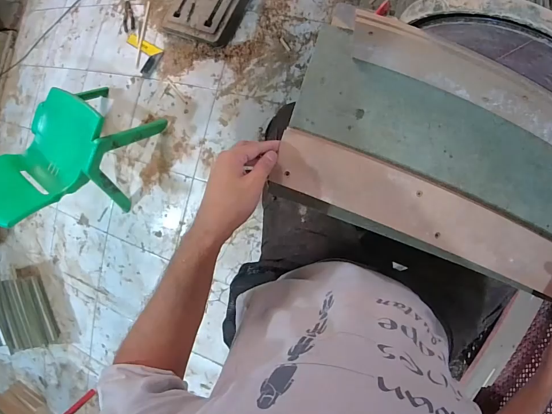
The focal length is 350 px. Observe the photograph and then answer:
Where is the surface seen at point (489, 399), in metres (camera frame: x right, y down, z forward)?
(0.773, 0.652, 0.930)

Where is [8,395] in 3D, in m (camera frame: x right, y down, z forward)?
(-1.505, 1.111, 1.379)

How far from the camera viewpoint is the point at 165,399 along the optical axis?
0.744 feet

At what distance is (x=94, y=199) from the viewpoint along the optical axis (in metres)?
1.23

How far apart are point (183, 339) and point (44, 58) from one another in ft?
5.10

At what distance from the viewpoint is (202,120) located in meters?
1.11

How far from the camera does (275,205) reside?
0.60m

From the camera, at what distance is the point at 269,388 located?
215mm

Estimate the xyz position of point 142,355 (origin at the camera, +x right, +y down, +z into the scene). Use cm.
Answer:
(-13.8, 16.0, 33.3)

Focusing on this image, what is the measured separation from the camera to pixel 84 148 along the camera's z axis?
0.88 m

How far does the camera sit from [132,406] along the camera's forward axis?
21.0cm

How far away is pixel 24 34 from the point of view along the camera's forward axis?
1.29 m

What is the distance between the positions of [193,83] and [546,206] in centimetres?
106.1

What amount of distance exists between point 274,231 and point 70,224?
1.06m

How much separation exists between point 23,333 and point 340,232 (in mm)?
1328

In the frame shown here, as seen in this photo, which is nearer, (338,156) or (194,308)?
(194,308)

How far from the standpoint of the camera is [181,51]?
1.10m

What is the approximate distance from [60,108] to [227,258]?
0.72 metres

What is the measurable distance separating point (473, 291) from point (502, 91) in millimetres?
344
